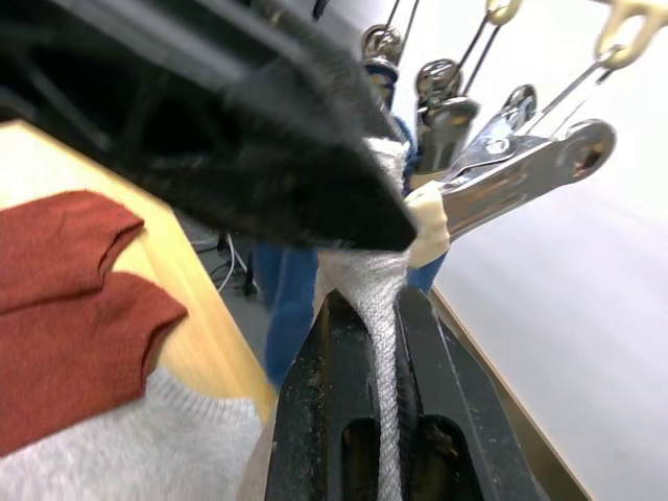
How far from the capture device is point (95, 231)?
0.303 meters

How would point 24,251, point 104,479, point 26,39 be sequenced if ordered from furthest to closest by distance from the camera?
point 24,251 → point 104,479 → point 26,39

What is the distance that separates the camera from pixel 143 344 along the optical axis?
10.23 inches

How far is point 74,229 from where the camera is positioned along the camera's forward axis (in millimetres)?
300

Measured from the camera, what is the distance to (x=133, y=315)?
10.69 inches

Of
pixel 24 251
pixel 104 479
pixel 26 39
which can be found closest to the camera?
pixel 26 39

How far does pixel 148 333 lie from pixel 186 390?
46mm

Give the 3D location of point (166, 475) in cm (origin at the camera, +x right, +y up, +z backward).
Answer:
(-9.3, -12.6, -22.2)

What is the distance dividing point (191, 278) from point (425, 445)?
0.283 meters

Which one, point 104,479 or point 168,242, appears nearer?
point 104,479

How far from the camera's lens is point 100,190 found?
335 mm

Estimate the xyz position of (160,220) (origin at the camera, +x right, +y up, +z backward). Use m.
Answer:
(-0.145, 0.022, -0.338)

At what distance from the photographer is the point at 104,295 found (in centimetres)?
27.5

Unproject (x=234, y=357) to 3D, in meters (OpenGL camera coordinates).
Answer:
(-0.070, -0.077, -0.284)

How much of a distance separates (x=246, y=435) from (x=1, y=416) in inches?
5.12

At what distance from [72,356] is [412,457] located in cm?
25.2

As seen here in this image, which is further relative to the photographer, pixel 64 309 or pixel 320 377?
pixel 64 309

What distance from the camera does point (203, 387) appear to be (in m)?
0.261

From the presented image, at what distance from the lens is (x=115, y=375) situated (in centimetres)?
24.4

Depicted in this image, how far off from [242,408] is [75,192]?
218 millimetres

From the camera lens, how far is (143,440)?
0.751 ft

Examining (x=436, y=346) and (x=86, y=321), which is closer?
(x=436, y=346)
